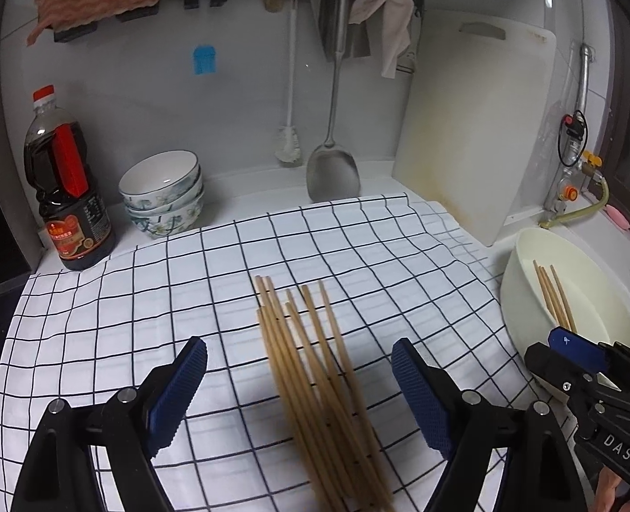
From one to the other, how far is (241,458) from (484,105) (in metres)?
0.550

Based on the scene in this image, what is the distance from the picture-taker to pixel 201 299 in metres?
0.274

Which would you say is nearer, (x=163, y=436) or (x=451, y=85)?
(x=163, y=436)

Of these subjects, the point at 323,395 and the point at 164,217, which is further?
the point at 164,217

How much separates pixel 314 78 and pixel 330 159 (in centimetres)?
14.5

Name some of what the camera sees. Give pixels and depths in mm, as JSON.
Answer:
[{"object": "checked cloth", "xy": [121, 304], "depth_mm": 249}]

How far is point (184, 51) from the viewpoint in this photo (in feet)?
0.903

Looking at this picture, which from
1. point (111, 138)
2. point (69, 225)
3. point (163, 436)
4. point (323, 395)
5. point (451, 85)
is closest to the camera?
point (163, 436)

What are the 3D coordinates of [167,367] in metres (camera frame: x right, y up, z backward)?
(-0.051, -0.039, -0.079)

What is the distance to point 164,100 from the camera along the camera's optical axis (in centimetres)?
31.0

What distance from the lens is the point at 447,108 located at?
399 mm

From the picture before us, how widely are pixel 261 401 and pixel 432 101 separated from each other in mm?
540

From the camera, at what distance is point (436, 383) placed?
7.8 cm

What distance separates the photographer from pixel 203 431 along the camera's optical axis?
0.170m

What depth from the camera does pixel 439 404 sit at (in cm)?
6.8

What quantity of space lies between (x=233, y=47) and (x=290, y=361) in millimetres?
420

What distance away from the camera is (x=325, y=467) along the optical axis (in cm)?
15.9

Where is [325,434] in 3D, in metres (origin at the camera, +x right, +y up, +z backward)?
(0.010, -0.139, -0.181)
